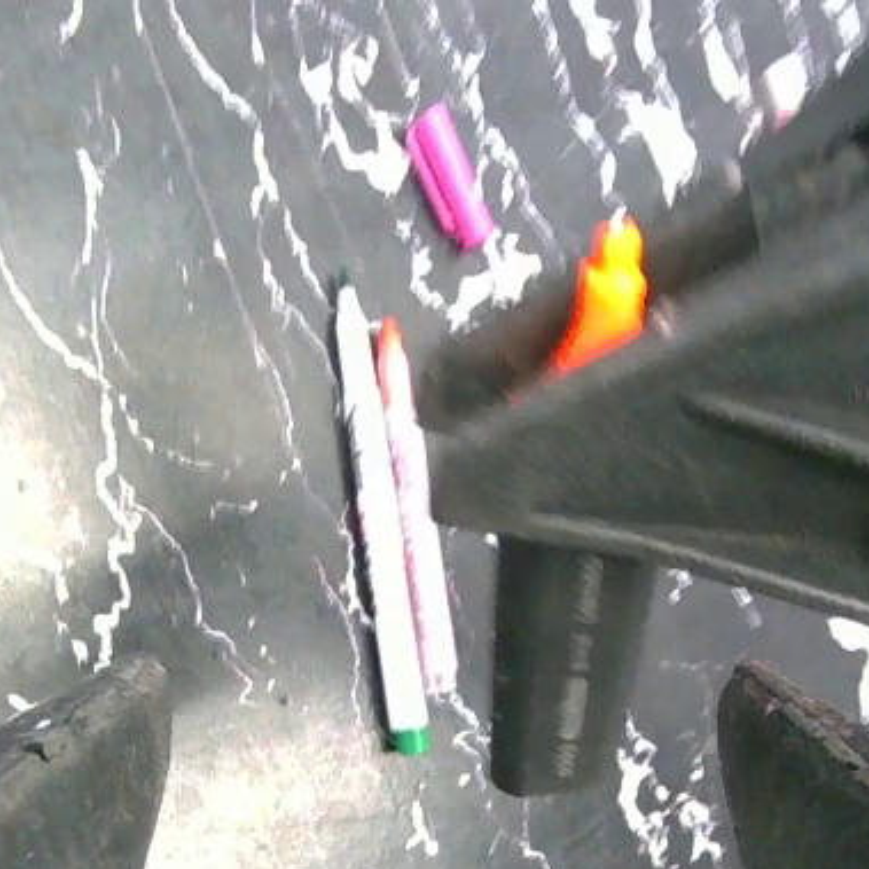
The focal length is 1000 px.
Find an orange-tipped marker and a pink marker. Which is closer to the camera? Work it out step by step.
Orange-tipped marker: at (613, 287), depth ≈ 13.3 cm
Pink marker: at (443, 170), depth ≈ 29.7 cm
Comparison: 13.3 < 29.7
Closer to the camera: orange-tipped marker
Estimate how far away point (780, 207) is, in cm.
13.3
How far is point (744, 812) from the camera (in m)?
0.136
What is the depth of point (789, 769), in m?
0.116
